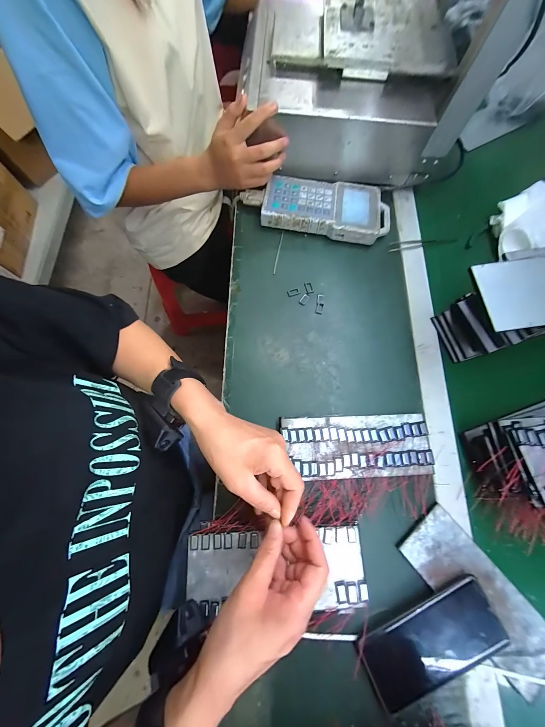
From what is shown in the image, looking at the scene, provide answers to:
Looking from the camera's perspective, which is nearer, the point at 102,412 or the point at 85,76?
the point at 102,412

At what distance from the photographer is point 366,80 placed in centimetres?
40.4

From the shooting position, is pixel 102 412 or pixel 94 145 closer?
pixel 102 412

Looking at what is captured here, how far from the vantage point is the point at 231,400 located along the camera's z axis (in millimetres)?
378

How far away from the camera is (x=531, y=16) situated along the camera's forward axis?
0.941ft

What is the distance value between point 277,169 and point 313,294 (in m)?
0.235

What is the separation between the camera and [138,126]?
0.439 metres

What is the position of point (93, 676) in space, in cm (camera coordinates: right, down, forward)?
(-14.4, 25.2, 20.7)

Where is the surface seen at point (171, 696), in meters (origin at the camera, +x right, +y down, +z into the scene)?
(-0.080, 0.265, 0.205)

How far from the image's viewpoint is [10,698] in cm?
15.9

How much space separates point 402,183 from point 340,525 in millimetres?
573

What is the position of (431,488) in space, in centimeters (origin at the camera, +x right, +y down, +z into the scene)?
(21.6, 17.0, 34.9)

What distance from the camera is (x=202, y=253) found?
0.753 metres

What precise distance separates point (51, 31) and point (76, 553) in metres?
0.588

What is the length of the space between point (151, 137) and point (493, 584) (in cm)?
84.5

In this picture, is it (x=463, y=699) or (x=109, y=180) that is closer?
(x=463, y=699)

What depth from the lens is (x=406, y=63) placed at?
1.215 feet

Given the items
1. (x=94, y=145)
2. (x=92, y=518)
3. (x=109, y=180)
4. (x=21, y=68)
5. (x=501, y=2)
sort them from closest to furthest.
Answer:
(x=92, y=518)
(x=501, y=2)
(x=21, y=68)
(x=94, y=145)
(x=109, y=180)

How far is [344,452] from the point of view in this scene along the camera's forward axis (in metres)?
0.349

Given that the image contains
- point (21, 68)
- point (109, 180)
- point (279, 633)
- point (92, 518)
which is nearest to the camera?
point (279, 633)

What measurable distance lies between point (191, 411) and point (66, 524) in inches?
5.11

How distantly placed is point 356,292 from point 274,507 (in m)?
0.348

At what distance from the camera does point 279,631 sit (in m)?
0.203
